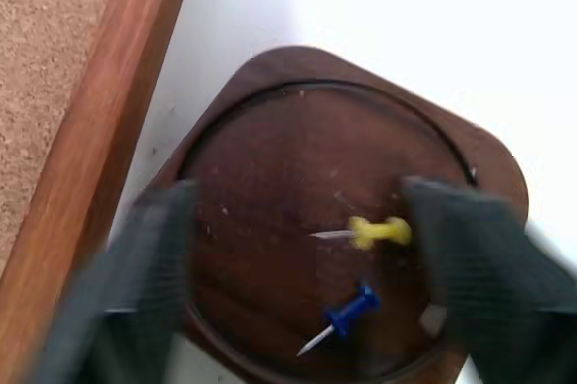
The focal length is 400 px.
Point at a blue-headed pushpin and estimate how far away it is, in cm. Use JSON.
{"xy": [367, 302], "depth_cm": 10.0}
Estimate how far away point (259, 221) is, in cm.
10.7
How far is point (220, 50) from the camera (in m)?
0.141
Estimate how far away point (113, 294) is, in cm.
6.2
